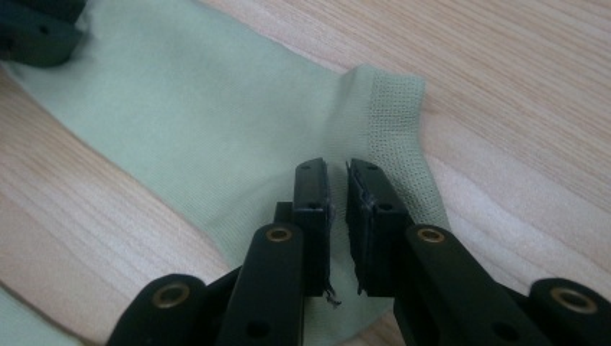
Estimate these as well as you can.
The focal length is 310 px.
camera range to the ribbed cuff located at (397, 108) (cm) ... 9.7
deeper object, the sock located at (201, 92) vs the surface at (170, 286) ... sock located at (201, 92)
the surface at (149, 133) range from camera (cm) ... 9.9
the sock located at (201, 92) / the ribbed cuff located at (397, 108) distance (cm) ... 6.3
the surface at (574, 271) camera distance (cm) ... 10.8
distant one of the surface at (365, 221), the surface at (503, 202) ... surface at (503, 202)
